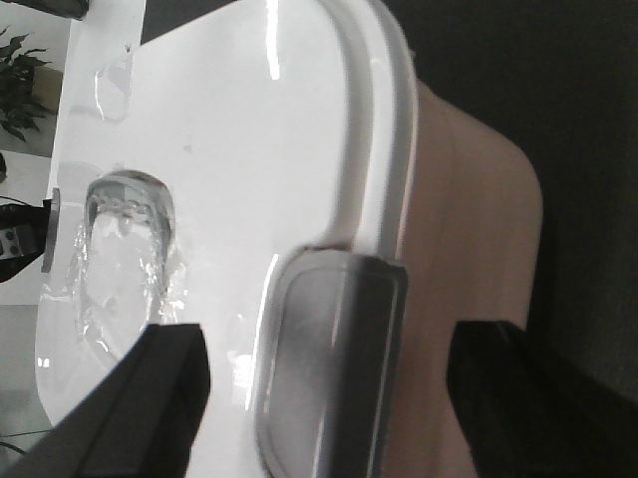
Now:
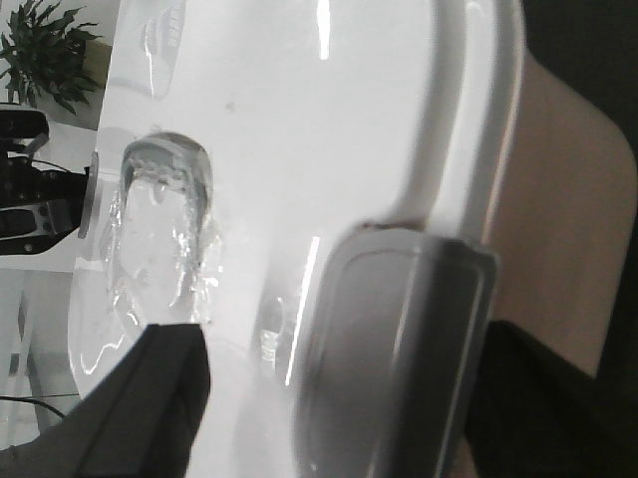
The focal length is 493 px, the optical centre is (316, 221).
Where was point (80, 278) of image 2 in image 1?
[46, 310]
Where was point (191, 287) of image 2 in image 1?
[159, 311]
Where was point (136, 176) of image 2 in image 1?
[100, 211]
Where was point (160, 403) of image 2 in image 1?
on the gripper
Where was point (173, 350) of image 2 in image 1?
on the gripper
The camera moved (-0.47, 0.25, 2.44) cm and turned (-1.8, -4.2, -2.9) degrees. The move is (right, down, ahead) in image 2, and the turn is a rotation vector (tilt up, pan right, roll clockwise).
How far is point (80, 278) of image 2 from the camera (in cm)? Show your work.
Same point in image 1: (46, 310)
Lens distortion: small
With the camera's turn undone = (46, 310) rotated by (1.8, 4.2, 2.9) degrees = (89, 279)
Disparity in x = 89 - 80 = 9 px, too small to triangulate
Depth ≈ 34.5 cm
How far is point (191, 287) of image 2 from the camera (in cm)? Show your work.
Same point in image 1: (159, 311)
Lens distortion: small
With the camera's turn undone = (159, 311) rotated by (1.8, 4.2, 2.9) degrees = (195, 286)
Disparity in x = 195 - 191 = 4 px, too small to triangulate
Depth ≈ 18.9 cm
